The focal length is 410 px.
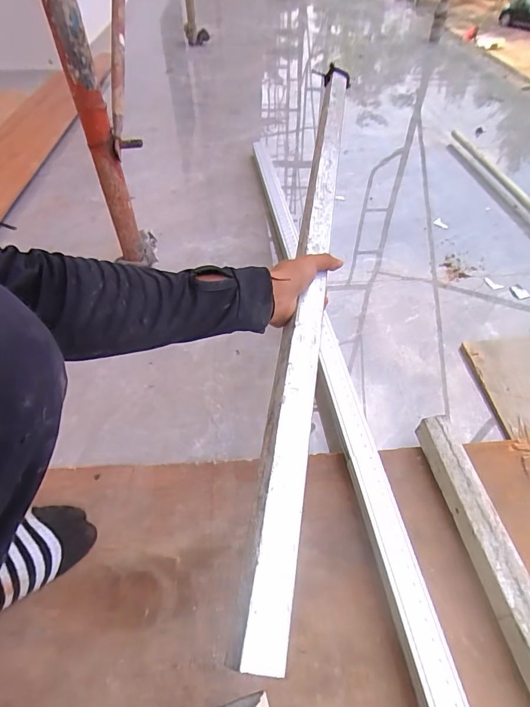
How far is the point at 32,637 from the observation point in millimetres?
436

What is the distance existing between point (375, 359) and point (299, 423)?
340 millimetres

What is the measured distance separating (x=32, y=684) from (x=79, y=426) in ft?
0.964

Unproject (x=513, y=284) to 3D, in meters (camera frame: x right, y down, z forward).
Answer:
(0.493, -0.136, 0.816)

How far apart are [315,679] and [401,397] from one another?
0.380 meters

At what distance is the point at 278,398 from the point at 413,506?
24.6 cm

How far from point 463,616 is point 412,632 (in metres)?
0.081

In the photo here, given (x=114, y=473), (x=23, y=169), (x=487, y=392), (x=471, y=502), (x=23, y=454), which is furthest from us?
(x=23, y=169)

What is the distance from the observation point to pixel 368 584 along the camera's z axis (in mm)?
454

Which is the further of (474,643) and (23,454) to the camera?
(474,643)

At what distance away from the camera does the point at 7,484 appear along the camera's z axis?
223mm

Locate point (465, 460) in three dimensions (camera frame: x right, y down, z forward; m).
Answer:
(0.243, 0.130, 0.501)

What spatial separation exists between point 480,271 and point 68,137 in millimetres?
1182

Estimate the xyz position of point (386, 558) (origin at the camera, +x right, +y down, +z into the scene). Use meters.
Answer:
(0.129, 0.216, 0.436)

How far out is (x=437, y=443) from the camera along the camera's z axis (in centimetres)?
51.9

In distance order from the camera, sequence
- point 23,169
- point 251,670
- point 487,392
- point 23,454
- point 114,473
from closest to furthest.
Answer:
point 23,454, point 251,670, point 114,473, point 487,392, point 23,169

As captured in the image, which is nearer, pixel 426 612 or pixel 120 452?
pixel 426 612

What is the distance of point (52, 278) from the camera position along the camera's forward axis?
33.3 cm

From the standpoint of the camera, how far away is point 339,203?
102.2 centimetres

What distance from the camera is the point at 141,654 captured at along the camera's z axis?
16.52 inches

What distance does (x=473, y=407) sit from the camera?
24.39 inches

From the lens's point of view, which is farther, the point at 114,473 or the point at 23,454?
the point at 114,473

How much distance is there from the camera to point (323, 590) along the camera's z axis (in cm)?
45.2
